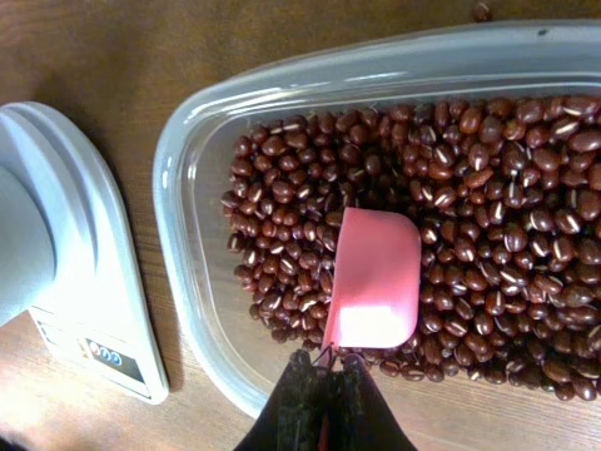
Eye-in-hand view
Query: the depth at the spot at 224,199 (centimeters)?
Result: 15.1
Query: I want the one farther from the camera, the spot at 80,24 or the spot at 383,167.
Result: spot at 80,24
Query: The spot at 369,287 or the spot at 267,276, farther from camera?
Result: spot at 267,276
Query: Estimate the distance that separates the spot at 224,199 and the spot at 80,24. Use centimeters.
Result: 18.9
Query: Can you tell if the spot at 174,184 is more than 6 cm away from the camera? Answer yes or no.
Result: Yes
Query: depth of the spot at 15,248
Use centimeters.
Result: 25.0
